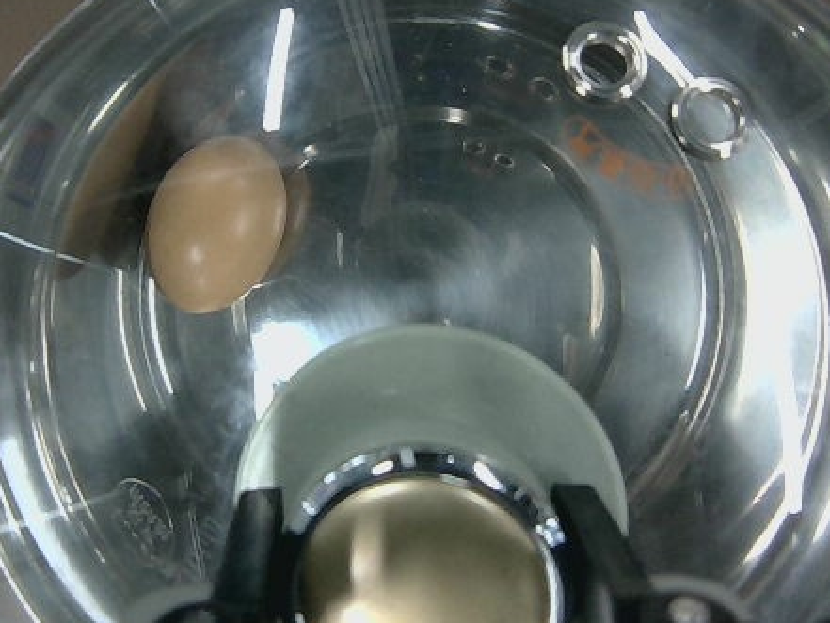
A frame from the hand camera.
Query: What's the left-right and up-down distance between where the gripper is pointing and the lid near (x=582, y=215)?
Result: Adjust 6.3 centimeters to the right and 4.5 centimeters up.
Query: If the jaws kept going straight ahead, would they pass within 2.9 centimeters of the egg near (x=219, y=209)?
Result: no
Query: With 7 centimeters more along my pointing direction, would I still be short of the lid near (x=582, y=215)?
Result: yes
Query: Quick one: depth of the egg near (x=219, y=209)?
Result: About 27.1 centimeters.
